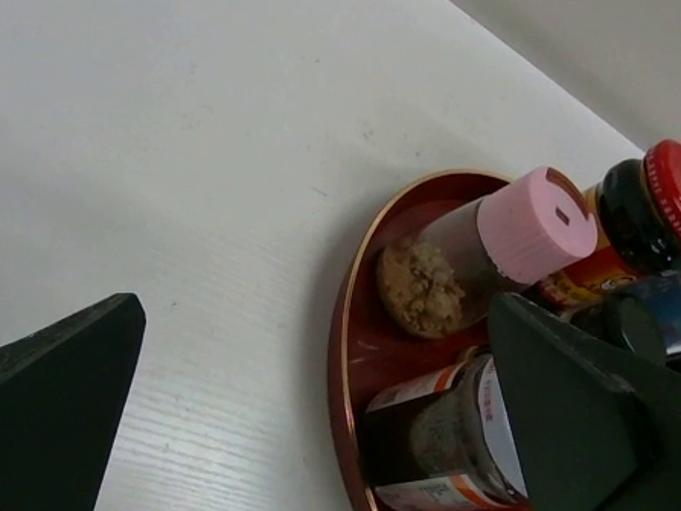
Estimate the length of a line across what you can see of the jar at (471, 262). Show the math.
Physical size ≈ 11.3 cm
Opposite edges: (385, 308), (583, 203)
Size in the image = √((583 − 385)² + (308 − 203)²) = 224 px
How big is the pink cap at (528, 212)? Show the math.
Physical size ≈ 4.4 cm
Opposite edges: (513, 181), (557, 269)
Size in the image = √((557 − 513)² + (269 − 181)²) = 98 px
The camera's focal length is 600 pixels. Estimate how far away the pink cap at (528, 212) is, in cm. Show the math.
Depth = focal length × physical size / size in the image = 600 × 4.4 / 98 = 26.9 cm
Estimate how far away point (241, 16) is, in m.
0.366
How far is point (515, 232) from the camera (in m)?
0.264
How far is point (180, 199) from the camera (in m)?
0.290
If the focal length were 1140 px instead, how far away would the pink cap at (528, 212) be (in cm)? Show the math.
Depth = focal length × physical size / size in the image = 1140 × 4.4 / 98 = 51.2 cm
